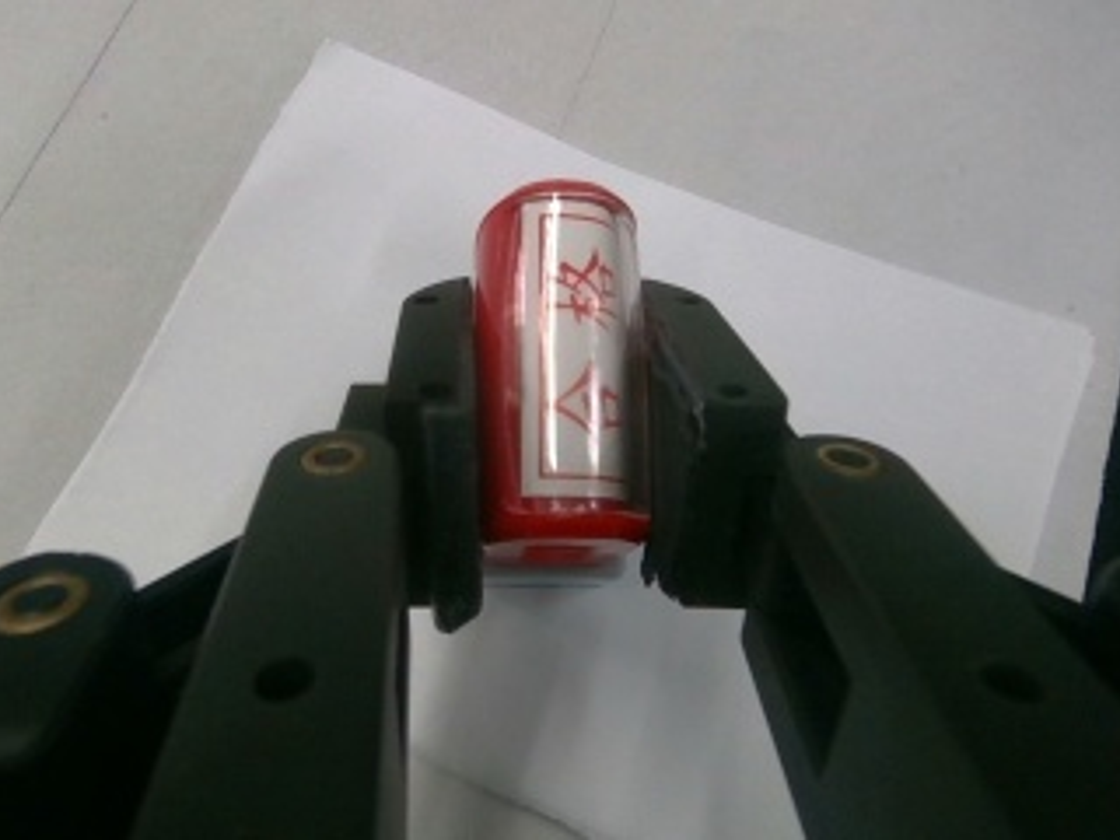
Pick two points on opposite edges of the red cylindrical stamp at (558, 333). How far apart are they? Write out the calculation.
True size ≈ 5.2 cm
Edge pixels: (553, 183), (566, 564)
Apparent size = √((566 − 553)² + (564 − 183)²) = 381 px
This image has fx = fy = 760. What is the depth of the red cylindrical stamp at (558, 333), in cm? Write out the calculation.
Distance from the camera = focal length × true size ÷ apparent size = 760 × 5.2 ÷ 381 = 10.4 cm
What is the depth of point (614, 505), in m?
0.094
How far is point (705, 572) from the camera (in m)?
0.089
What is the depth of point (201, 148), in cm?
14.2
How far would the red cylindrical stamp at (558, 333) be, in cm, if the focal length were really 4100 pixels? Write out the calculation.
Distance from the camera = focal length × true size ÷ apparent size = 4100 × 5.2 ÷ 381 = 56.0 cm
